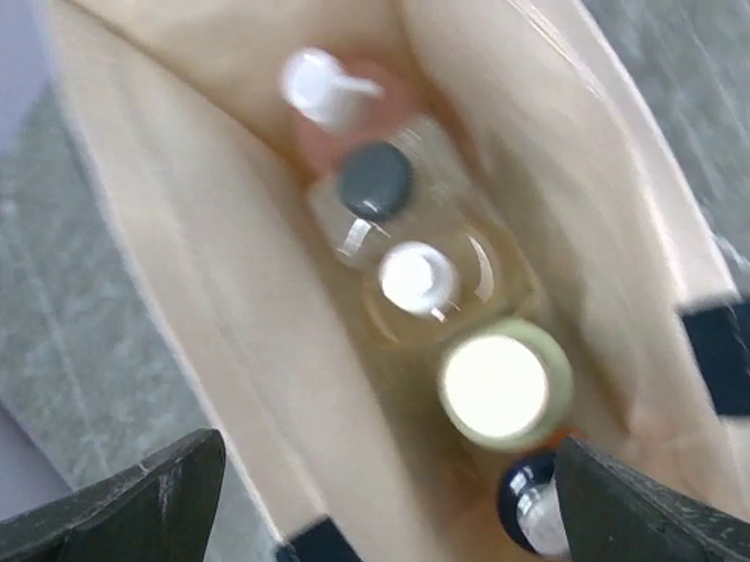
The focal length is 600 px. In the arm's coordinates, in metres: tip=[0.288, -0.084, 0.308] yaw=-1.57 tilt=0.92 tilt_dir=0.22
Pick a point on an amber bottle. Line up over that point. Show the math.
Amber bottle: pixel (418, 279)
Going straight down, the gripper lands at: (479, 414)
Offset right in the picture ≈ -0.021 m
Offset up in the picture ≈ 0.059 m
Picture right, in the arm's axes = (cos(yaw), sin(yaw)) = (cos(-1.57), sin(-1.57)) = (0.001, -1.000)
Picture up, in the arm's axes = (-sin(yaw), cos(yaw)) = (1.000, 0.001)
Move = offset right × picture right + offset up × picture up = -0.021 × (0.001, -1.000) + 0.059 × (1.000, 0.001) = (0.059, 0.021) m
New position = tip + move = (0.288, -0.084) + (0.059, 0.021) = (0.347, -0.063) m
Distance to move = √(0.059² + 0.021²) = 0.063 m
Lined up to begin with (within 0.02 m)? 0.063 ≥ 0.02, so no
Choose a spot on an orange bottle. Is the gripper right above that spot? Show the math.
Orange bottle: pixel (532, 506)
Going straight down, the gripper lands at: (479, 414)
Offset right in the picture ≈ 0.026 m
Offset up in the picture ≈ -0.039 m
Picture right, in the arm's axes = (cos(yaw), sin(yaw)) = (cos(-1.57), sin(-1.57)) = (0.001, -1.000)
Picture up, in the arm's axes = (-sin(yaw), cos(yaw)) = (1.000, 0.001)
Move = offset right × picture right + offset up × picture up = 0.026 × (0.001, -1.000) + (-0.039) × (1.000, 0.001) = (-0.039, -0.026) m
New position = tip + move = (0.288, -0.084) + (-0.039, -0.026) = (0.249, -0.110) m
Distance to move = √((-0.039)² + (-0.026)²) = 0.047 m
Lined up (within 0.02 m)? 0.047 ≥ 0.02, so no
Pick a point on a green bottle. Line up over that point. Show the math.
Green bottle: pixel (500, 381)
Going straight down, the gripper lands at: (479, 414)
Offset right in the picture ≈ 0.010 m
Offset up in the picture ≈ 0.015 m
Picture right, in the arm's axes = (cos(yaw), sin(yaw)) = (cos(-1.57), sin(-1.57)) = (0.001, -1.000)
Picture up, in the arm's axes = (-sin(yaw), cos(yaw)) = (1.000, 0.001)
Move = offset right × picture right + offset up × picture up = 0.010 × (0.001, -1.000) + 0.015 × (1.000, 0.001) = (0.015, -0.010) m
New position = tip + move = (0.288, -0.084) + (0.015, -0.010) = (0.303, -0.094) m
Distance to move = √(0.015² + (-0.010)²) = 0.018 m
Lined up to begin with (within 0.02 m)? 0.018 < 0.02, so yes
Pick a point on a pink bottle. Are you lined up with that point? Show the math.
Pink bottle: pixel (326, 92)
Going straight down, the gripper lands at: (479, 414)
Offset right in the picture ≈ -0.073 m
Offset up in the picture ≈ 0.157 m
Picture right, in the arm's axes = (cos(yaw), sin(yaw)) = (cos(-1.57), sin(-1.57)) = (0.001, -1.000)
Picture up, in the arm's axes = (-sin(yaw), cos(yaw)) = (1.000, 0.001)
Move = offset right × picture right + offset up × picture up = -0.073 × (0.001, -1.000) + 0.157 × (1.000, 0.001) = (0.157, 0.073) m
New position = tip + move = (0.288, -0.084) + (0.157, 0.073) = (0.445, -0.011) m
Distance to move = √(0.157² + 0.073²) = 0.173 m
Lined up (within 0.02 m)? 0.173 ≥ 0.02, so no
